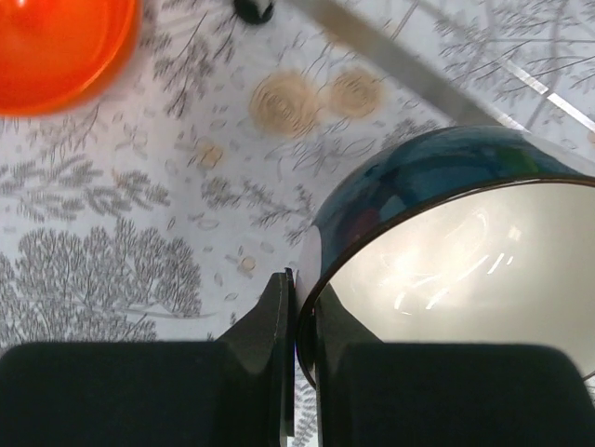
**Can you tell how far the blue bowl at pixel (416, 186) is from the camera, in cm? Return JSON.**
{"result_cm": 9.9}

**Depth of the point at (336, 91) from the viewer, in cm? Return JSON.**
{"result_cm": 23.2}

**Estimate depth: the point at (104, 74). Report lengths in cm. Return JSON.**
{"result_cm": 18.3}

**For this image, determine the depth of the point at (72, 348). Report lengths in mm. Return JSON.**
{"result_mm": 35}

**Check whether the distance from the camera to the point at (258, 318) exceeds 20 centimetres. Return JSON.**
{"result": false}

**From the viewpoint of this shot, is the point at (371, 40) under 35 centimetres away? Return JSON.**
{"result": true}

